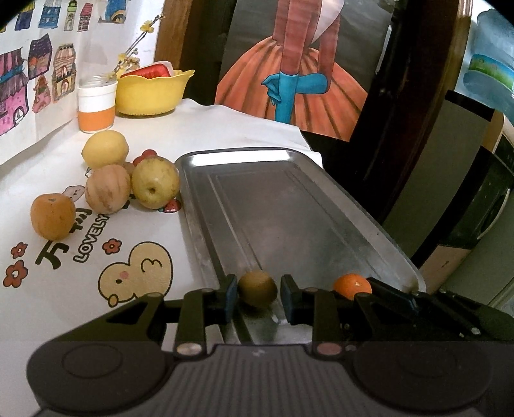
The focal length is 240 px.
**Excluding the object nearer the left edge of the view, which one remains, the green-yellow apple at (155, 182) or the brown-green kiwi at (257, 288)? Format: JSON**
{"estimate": "the brown-green kiwi"}

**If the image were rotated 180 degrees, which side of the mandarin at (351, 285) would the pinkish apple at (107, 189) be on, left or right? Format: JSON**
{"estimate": "right"}

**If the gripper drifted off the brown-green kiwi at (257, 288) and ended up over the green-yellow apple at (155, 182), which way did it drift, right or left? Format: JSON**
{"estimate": "left"}

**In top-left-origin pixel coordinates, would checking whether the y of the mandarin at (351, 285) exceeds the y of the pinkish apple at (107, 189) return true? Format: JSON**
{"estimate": "yes"}

